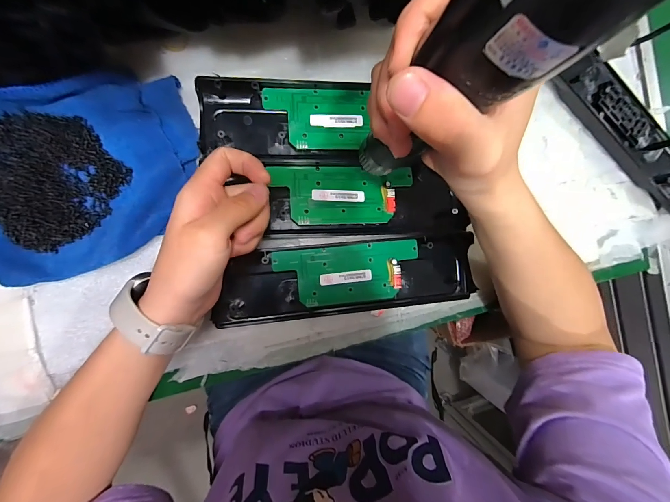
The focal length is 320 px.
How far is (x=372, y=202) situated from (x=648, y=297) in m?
0.381

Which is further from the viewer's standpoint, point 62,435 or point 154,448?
point 154,448

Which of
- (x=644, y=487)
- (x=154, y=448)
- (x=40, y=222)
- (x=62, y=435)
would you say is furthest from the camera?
(x=154, y=448)

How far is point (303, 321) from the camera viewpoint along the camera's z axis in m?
0.307

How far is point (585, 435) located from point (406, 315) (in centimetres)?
15.8

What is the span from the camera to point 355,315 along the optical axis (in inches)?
12.46

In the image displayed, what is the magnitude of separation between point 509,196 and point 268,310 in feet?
0.708

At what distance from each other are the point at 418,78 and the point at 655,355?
0.508m

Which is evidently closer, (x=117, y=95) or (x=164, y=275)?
(x=164, y=275)

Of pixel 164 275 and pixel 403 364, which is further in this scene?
pixel 403 364

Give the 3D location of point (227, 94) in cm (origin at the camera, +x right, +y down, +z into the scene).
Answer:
(-9.5, -13.9, 28.6)

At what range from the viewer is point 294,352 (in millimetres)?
311

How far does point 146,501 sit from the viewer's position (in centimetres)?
26.1

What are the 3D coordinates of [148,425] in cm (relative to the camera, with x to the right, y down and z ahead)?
(-61.7, 58.0, 106.9)

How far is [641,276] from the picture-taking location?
1.325 feet

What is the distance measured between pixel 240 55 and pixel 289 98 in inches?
2.40

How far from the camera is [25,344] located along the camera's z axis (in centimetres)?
26.5

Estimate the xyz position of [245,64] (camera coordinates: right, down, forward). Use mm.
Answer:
(-81, -169, 293)

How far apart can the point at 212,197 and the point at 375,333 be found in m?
0.203

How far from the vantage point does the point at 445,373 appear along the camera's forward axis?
1.174 m

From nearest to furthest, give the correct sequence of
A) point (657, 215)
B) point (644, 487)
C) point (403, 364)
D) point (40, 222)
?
point (644, 487), point (40, 222), point (657, 215), point (403, 364)

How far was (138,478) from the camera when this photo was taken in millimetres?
1016

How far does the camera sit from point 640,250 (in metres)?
0.366
